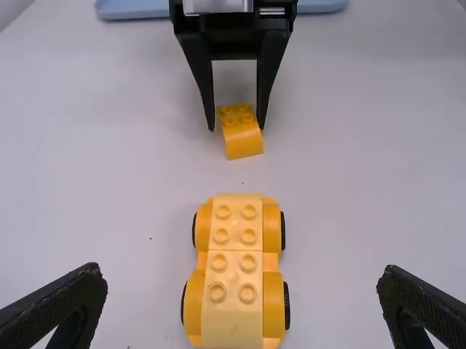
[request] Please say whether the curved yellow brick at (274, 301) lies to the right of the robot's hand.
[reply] Yes
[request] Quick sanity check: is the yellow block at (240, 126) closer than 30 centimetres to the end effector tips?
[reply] Yes
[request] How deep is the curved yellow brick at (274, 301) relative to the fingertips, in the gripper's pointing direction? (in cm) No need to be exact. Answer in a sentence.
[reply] The forward offset of the curved yellow brick at (274, 301) from the gripper's fingertips along the approach axis is 4 centimetres.
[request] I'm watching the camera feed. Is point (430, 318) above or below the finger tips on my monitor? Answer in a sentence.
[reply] In the image, point (430, 318) is below the finger tips.
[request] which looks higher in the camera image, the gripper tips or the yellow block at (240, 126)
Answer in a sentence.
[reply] The yellow block at (240, 126) is higher in the camera image.
